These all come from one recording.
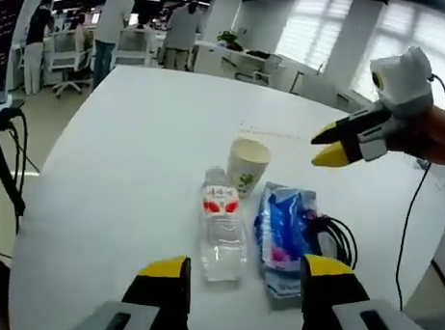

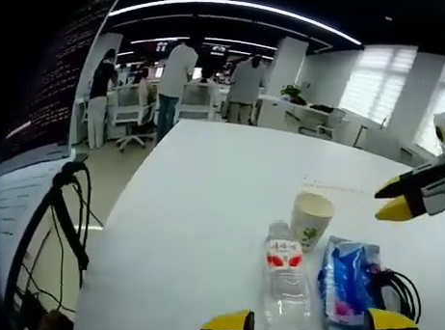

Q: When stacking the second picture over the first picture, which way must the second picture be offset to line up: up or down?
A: Up.
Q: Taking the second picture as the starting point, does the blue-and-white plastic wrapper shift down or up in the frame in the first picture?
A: Up.
